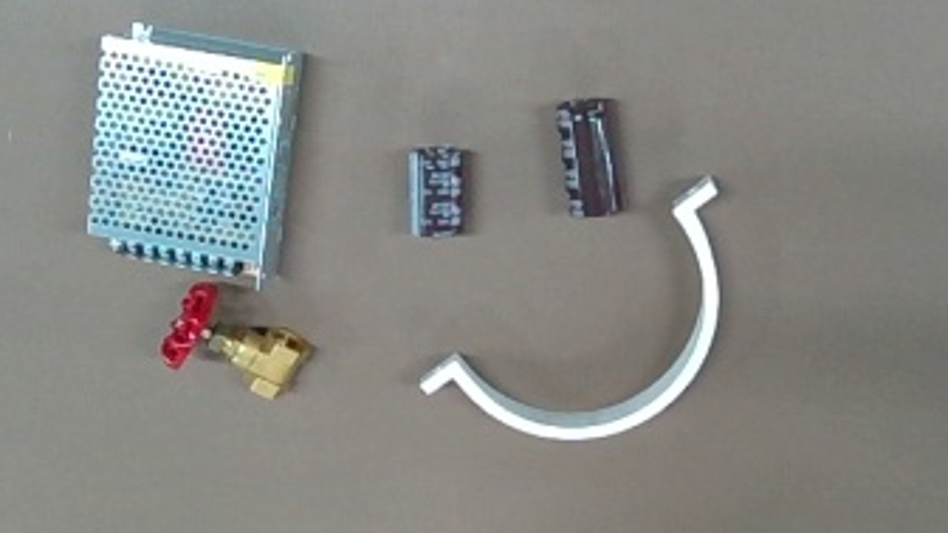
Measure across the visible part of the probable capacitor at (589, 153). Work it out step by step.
Real size ≈ 6.3 cm
Edges: (583, 99), (596, 216)
Apparent size = √((596 - 583)² + (216 - 99)²) = 118 px
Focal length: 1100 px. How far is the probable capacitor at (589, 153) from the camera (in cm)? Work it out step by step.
Depth = focal length · real size / apparent size = 1100 · 6.3 / 118 = 58.7 cm
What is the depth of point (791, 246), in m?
0.61
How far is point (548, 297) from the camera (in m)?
0.63
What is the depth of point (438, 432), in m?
0.65
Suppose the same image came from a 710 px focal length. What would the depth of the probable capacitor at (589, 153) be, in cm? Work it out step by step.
Depth = focal length · real size / apparent size = 710 · 6.3 / 118 = 37.9 cm
